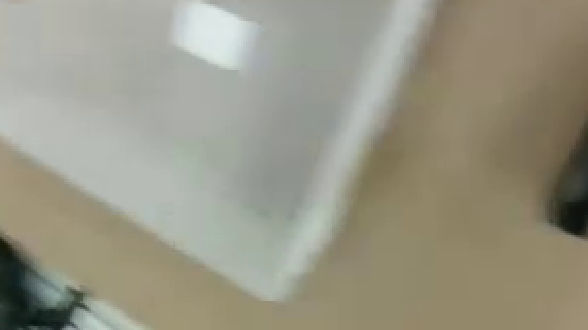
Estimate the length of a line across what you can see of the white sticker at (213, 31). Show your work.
Real span ≈ 3.6 cm
Opposite edges: (203, 58), (223, 8)
Span in pixels = √((223 - 203)² + (58 - 8)²) = 54 px
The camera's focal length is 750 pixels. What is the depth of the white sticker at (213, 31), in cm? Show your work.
Depth = focal length · real span / span in pixels = 750 · 3.6 / 54 = 50.0 cm
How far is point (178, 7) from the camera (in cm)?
48.9
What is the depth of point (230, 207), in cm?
49.7
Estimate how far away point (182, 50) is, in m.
0.50
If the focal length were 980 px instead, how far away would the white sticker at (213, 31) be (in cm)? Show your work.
Depth = focal length · real span / span in pixels = 980 · 3.6 / 54 = 65.3 cm
